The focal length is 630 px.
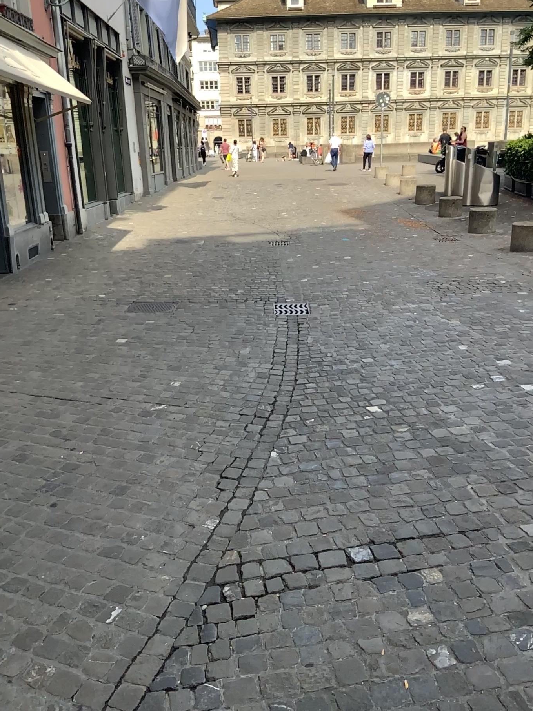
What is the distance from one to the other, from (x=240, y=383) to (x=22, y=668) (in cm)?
266

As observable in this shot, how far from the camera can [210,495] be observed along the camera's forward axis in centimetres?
304

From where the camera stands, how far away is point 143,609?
227cm

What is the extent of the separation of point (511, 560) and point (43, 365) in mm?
3716

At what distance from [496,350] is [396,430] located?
167cm

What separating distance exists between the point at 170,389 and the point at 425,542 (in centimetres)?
230

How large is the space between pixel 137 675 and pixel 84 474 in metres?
1.39

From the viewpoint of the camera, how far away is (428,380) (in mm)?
4334

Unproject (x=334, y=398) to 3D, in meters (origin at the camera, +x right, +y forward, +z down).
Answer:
(0.45, 4.15, 0.28)

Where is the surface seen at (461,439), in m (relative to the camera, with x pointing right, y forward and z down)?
(1.07, 3.45, 0.46)

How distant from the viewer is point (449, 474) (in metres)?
3.09

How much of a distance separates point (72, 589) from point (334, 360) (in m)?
2.91

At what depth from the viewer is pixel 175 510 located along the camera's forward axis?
292 cm

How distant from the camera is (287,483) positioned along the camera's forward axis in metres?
3.13

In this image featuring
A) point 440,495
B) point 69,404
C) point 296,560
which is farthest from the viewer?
point 69,404

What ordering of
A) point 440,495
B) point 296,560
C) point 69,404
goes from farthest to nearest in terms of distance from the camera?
1. point 69,404
2. point 440,495
3. point 296,560

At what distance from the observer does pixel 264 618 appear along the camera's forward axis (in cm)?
220

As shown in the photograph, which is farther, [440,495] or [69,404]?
[69,404]

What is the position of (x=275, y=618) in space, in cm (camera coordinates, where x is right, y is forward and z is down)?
(3, 219, 92)

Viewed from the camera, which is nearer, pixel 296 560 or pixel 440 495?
pixel 296 560

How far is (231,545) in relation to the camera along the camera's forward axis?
2643mm

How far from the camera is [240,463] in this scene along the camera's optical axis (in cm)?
336
